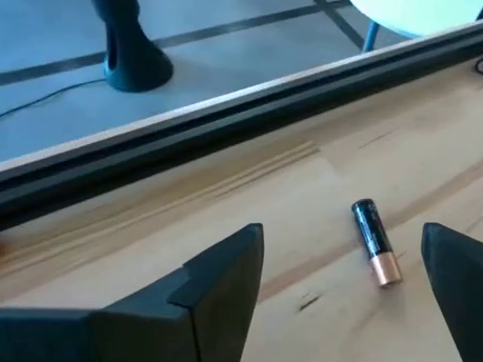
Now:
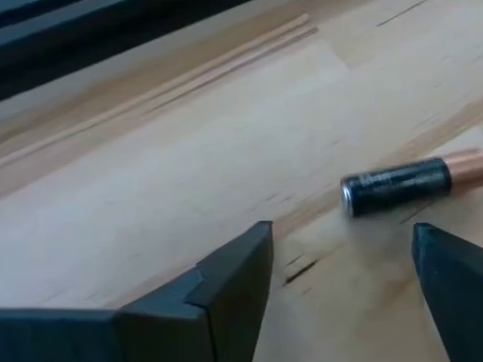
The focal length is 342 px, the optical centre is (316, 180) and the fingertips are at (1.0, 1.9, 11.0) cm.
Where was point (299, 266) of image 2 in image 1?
[307, 299]
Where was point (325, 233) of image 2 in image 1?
[326, 278]
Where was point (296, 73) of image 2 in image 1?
[307, 177]
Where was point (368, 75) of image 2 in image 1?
[352, 179]
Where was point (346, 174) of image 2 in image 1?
[342, 241]
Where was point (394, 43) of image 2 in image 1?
[368, 160]
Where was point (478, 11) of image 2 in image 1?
[421, 143]
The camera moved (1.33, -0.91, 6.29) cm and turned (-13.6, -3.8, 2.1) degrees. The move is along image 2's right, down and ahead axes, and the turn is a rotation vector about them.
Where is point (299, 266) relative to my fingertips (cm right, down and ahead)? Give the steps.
Same point in image 1: (307, 299)
Lens distortion: small
Corrected for the turn = (307, 299) rotated by (13.6, 3.8, -2.1) degrees = (332, 213)
Shift in y = 213 - 266 = -53 px
Pixels from centre = 213 - 180 = 33 px
Depth = (focal length * move down - pixels from centre * move ahead) / shift = (342 * (-0.91) - 33 * 6.29) / (-53) = (-311.22 - 207.57) / (-53) = -518.79 / (-53) = 9.8 cm
Right of the camera = (x - centre x) * depth / focal length = (299 - 316) * 9.8 / 342 = -0.5 cm
Down from the camera = (y - centre y) * depth / focal length = (266 - 180) * 9.8 / 342 = 2.5 cm
Offset = (right, down, depth) - fingertips = (-0.5, 2.5, 9.8) - (1.0, 1.9, 11.0) = (-1.5, 0.6, -1.2) cm
Between the fingers? yes
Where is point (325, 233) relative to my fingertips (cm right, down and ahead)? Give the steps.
Same point in image 1: (326, 278)
Lens distortion: small
Corrected for the turn = (326, 278) rotated by (13.6, 3.8, -2.1) degrees = (350, 194)
Shift in y = 194 - 233 = -39 px
Pixels from centre = 194 - 180 = 14 px
Depth = (focal length * move down - pixels from centre * move ahead) / shift = (342 * (-0.91) - 14 * 6.29) / (-39) = (-311.22 - 88.06) / (-39) = -399.28 / (-39) = 10.2 cm
Right of the camera = (x - centre x) * depth / focal length = (325 - 316) * 10.2 / 342 = 0.3 cm
Down from the camera = (y - centre y) * depth / focal length = (233 - 180) * 10.2 / 342 = 1.6 cm
Offset = (right, down, depth) - fingertips = (0.3, 1.6, 10.2) - (1.0, 1.9, 11.0) = (-0.7, -0.3, -0.8) cm
Between the fingers? yes
